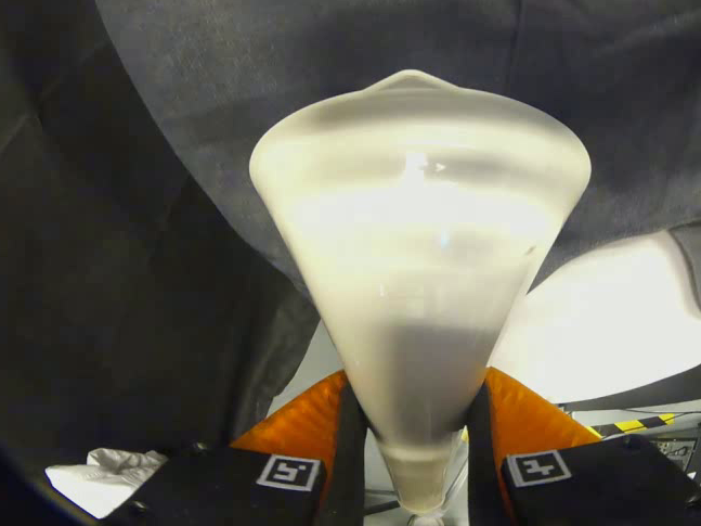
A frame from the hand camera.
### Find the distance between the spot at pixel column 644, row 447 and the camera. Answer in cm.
5.4 cm.

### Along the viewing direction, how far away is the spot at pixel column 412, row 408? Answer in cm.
10.8 cm.

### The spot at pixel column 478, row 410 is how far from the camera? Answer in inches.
4.1 in.

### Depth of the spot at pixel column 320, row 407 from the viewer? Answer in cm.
11.5 cm.

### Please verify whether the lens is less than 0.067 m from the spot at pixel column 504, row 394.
No.

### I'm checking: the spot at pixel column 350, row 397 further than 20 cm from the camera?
No.

